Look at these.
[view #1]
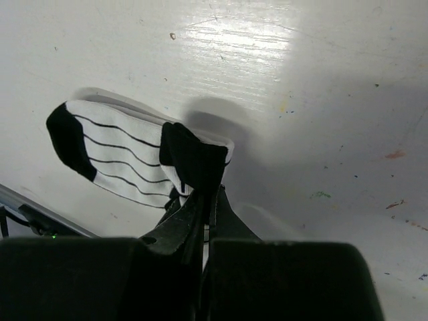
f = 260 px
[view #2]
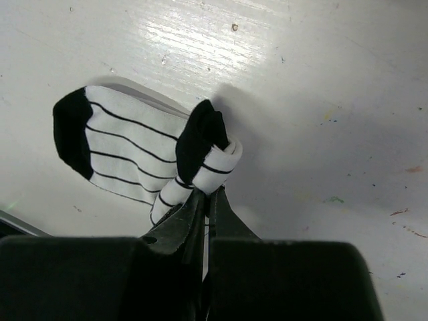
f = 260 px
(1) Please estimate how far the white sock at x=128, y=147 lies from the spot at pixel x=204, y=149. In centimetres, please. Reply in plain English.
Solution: The estimated distance from the spot at pixel x=204, y=149 to the white sock at x=128, y=147 is 6.3 centimeters.
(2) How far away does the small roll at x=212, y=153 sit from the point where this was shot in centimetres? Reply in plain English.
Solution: Looking through the camera, the small roll at x=212, y=153 is about 12.3 centimeters away.
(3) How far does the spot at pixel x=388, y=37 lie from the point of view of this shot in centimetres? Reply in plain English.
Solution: In this image, the depth of the spot at pixel x=388, y=37 is roughly 9.6 centimeters.
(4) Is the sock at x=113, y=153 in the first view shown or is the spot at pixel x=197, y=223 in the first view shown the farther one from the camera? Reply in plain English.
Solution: Of the sock at x=113, y=153 in the first view shown and the spot at pixel x=197, y=223 in the first view shown, the one sitting further away is the sock at x=113, y=153 in the first view shown.
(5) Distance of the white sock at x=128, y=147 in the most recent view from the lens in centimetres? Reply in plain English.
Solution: Looking through the camera, the white sock at x=128, y=147 in the most recent view is about 16.2 centimeters away.
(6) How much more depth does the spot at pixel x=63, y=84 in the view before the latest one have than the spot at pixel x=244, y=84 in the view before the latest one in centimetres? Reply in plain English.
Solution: The difference in camera distance, the spot at pixel x=63, y=84 in the view before the latest one minus the spot at pixel x=244, y=84 in the view before the latest one, is 6.1 centimeters.
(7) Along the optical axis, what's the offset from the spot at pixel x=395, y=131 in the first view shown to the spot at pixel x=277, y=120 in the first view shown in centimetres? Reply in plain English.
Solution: The spot at pixel x=277, y=120 in the first view shown sits deeper in the scene than the spot at pixel x=395, y=131 in the first view shown, by 2.0 centimeters.
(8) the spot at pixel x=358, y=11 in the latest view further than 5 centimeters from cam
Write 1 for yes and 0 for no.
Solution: 1
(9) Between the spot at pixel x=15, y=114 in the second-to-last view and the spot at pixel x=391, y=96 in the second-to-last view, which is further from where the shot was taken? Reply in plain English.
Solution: When the spot at pixel x=391, y=96 in the second-to-last view and the spot at pixel x=15, y=114 in the second-to-last view are compared by camera distance, the farther is the spot at pixel x=15, y=114 in the second-to-last view.
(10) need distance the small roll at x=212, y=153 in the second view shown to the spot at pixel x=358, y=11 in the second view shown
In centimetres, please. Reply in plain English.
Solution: The direct distance between the small roll at x=212, y=153 in the second view shown and the spot at pixel x=358, y=11 in the second view shown works out to 7.9 centimeters.
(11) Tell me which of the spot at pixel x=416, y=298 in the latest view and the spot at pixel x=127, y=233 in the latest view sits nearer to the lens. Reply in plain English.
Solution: Between the spot at pixel x=416, y=298 in the latest view and the spot at pixel x=127, y=233 in the latest view, the one closer to the camera is the spot at pixel x=416, y=298 in the latest view.
